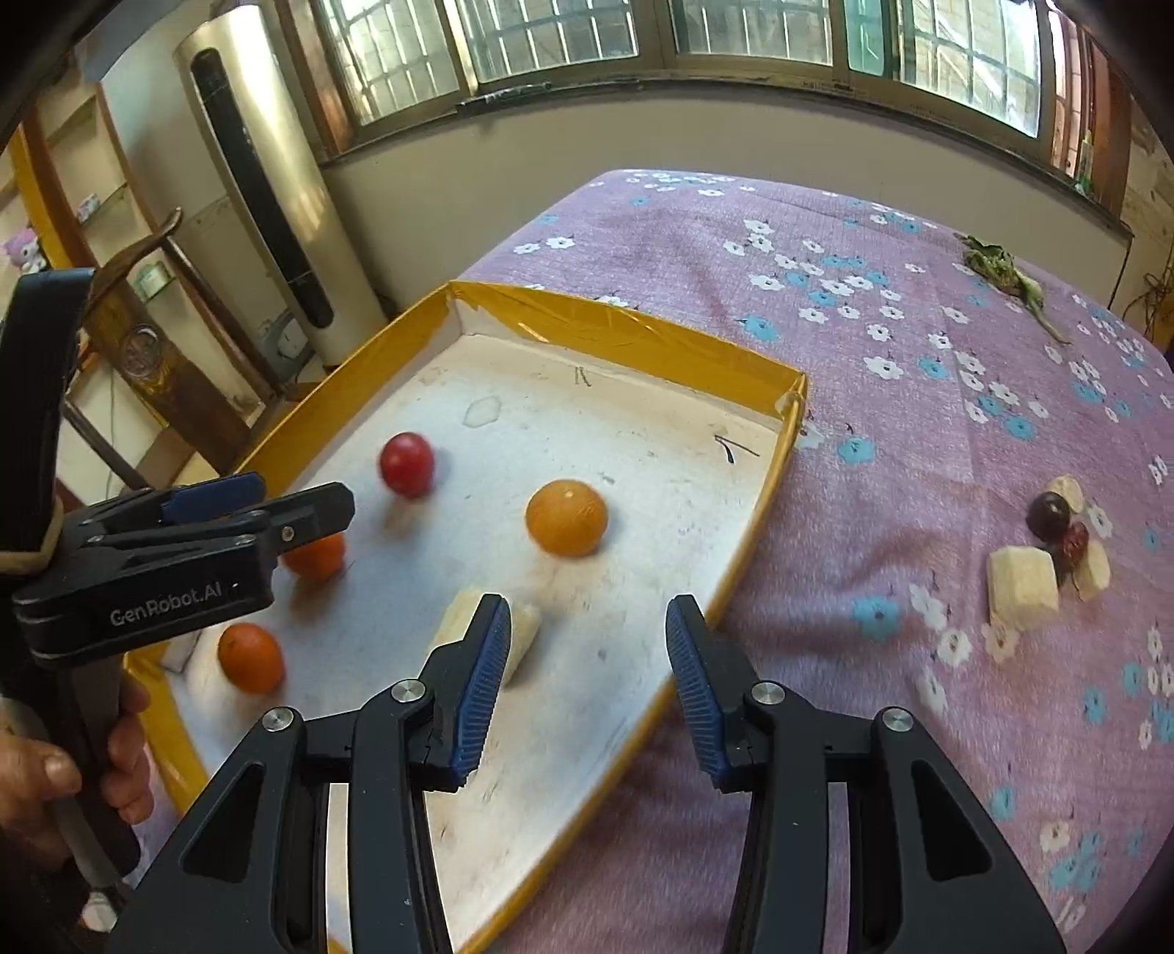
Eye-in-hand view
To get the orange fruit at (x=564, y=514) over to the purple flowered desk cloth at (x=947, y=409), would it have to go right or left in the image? Right
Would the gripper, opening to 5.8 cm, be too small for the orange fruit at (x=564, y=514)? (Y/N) N
